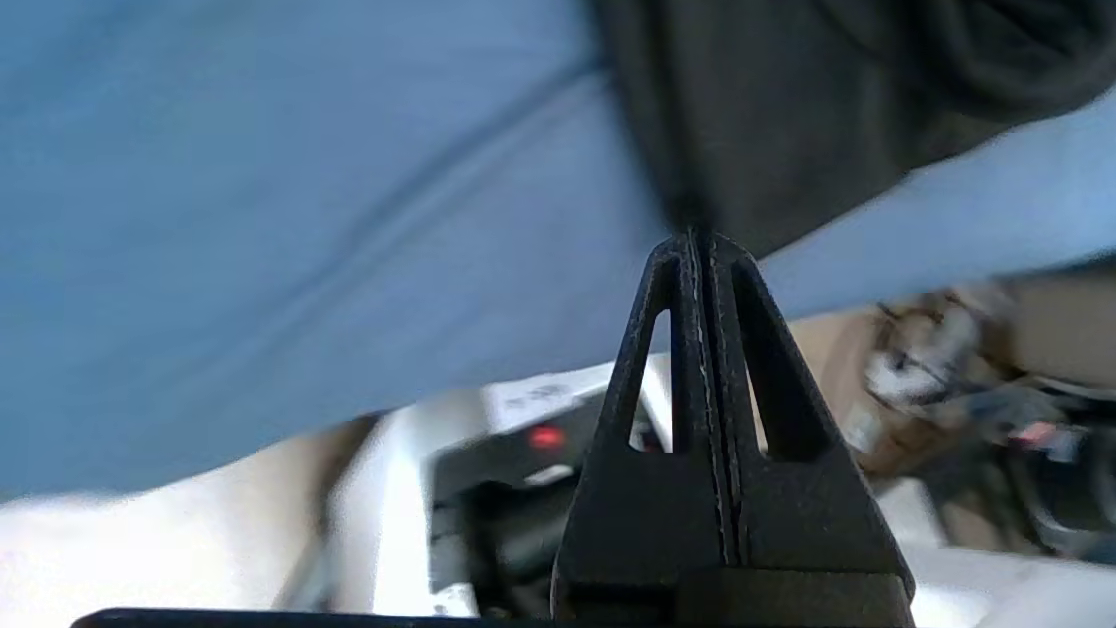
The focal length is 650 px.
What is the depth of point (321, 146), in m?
0.29
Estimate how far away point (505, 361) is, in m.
0.36
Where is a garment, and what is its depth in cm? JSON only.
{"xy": [850, 40], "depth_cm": 41.5}
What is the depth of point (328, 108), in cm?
29.0
